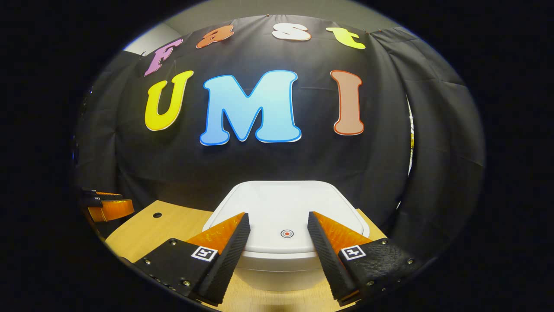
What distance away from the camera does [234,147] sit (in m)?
0.44

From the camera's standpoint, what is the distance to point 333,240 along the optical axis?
0.282ft

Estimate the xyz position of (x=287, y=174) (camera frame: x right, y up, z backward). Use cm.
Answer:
(3.4, -5.7, -46.8)

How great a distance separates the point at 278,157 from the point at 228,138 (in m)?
0.18

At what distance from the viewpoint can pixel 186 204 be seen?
523 millimetres

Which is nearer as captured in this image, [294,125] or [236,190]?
[236,190]

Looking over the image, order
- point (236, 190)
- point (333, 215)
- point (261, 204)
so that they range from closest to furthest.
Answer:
point (333, 215)
point (261, 204)
point (236, 190)

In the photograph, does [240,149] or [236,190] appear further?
[240,149]

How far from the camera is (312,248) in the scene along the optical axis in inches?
4.29

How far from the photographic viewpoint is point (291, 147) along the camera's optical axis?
0.44 metres

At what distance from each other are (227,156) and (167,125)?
304 mm

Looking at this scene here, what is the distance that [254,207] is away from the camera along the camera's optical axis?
184mm

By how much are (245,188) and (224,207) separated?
68 mm

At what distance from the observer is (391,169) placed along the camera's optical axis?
46.2 cm

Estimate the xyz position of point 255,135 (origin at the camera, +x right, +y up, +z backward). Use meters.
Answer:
(-0.070, 0.086, -0.423)

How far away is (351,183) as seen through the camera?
50.8cm

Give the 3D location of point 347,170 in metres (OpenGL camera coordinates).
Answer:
(0.273, -0.048, -0.491)

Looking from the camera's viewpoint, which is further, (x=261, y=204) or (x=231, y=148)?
(x=231, y=148)

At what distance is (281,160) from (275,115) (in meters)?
0.17

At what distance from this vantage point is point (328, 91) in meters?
0.41

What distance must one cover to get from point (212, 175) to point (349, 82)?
0.65m

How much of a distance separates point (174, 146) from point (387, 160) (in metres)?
0.89

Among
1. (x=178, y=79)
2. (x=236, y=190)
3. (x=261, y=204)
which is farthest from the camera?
(x=178, y=79)
